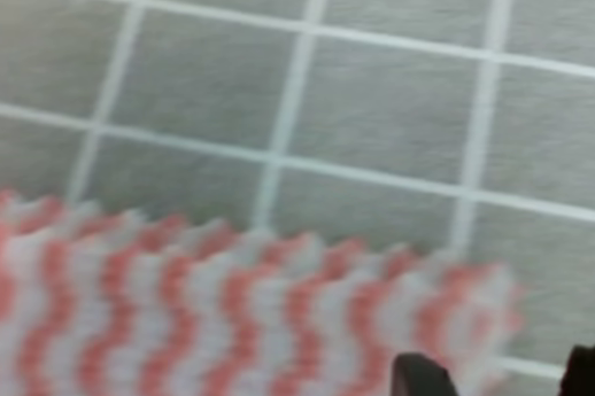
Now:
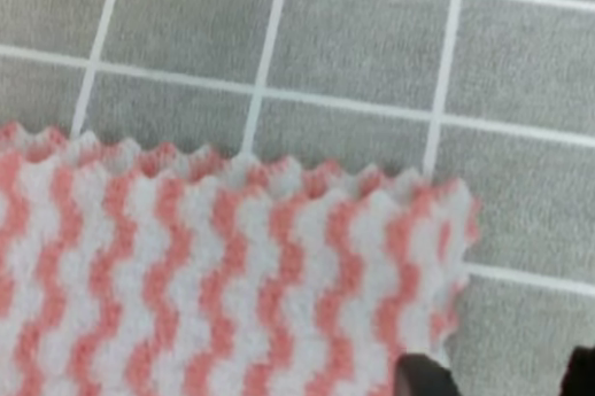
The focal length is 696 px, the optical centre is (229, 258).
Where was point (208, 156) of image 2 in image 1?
[219, 231]
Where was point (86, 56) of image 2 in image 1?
[89, 118]
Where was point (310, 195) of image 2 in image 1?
[331, 275]
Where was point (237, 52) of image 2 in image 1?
[252, 117]
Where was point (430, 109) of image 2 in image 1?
[462, 184]
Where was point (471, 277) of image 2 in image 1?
[512, 372]
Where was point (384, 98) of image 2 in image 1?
[412, 170]
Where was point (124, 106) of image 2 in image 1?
[129, 172]
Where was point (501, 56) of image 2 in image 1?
[538, 130]
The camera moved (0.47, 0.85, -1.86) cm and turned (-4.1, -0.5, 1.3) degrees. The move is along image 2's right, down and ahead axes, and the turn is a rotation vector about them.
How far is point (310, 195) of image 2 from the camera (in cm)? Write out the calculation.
Same point in image 1: (331, 275)
Lens distortion: small
Without the rotation = (331, 275) rotated by (4.1, 0.5, -1.3) degrees = (337, 223)
Shift in y = 223 − 195 = 28 px
Pixels from centre = 223 − 258 = -35 px
Depth = (focal length × move down − pixels from centre × move ahead) / shift = (696 × 0.85 − (-35) × (-1.86)) / 28 = (591.6 − 65.1) / 28 = 526.5 / 28 = 18.8 cm
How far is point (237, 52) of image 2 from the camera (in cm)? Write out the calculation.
Same point in image 1: (252, 117)
Lens distortion: small
Without the rotation = (252, 117) rotated by (4.1, 0.5, -1.3) degrees = (255, 64)
Shift in x = 255 − 237 = 18 px
Pixels from centre = 255 − 229 = 26 px
Depth = (focal length × move right − pixels from centre × move ahead) / shift = (696 × 0.47 − 26 × (-1.86)) / 18 = (327.12 − (-48.36)) / 18 = 375.48 / 18 = 20.9 cm
